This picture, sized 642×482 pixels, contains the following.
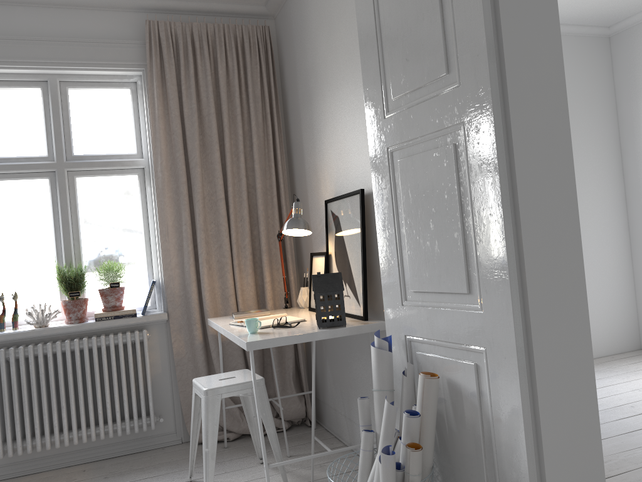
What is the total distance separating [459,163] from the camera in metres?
1.81

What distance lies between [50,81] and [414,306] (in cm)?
270

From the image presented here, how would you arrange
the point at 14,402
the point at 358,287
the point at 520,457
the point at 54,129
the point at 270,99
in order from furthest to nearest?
the point at 270,99
the point at 54,129
the point at 14,402
the point at 358,287
the point at 520,457

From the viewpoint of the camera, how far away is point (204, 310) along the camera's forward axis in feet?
11.2

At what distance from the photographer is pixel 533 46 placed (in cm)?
171

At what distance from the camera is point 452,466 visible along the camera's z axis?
6.34 ft

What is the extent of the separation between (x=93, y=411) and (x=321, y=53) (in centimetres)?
244

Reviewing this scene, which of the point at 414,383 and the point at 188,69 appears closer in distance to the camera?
the point at 414,383

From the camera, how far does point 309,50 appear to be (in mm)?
3244

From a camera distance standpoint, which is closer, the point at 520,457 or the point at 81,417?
the point at 520,457

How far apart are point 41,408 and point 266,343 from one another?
5.81 feet

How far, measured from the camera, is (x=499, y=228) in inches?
65.6

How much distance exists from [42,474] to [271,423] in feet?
4.92

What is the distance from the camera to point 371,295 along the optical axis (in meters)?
2.71

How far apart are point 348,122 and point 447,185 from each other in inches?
41.9

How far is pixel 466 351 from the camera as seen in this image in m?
1.84

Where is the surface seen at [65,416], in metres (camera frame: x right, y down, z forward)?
(-1.45, 1.01, 3.17)

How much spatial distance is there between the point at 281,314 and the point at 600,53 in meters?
3.82

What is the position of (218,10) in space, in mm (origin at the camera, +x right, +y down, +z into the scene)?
(-674, -1502, 3654)

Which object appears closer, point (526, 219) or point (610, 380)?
point (526, 219)

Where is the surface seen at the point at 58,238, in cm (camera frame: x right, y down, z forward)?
(-161, 0, 340)

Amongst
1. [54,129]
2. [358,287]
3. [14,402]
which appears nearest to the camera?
[358,287]

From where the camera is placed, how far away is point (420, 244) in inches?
78.6
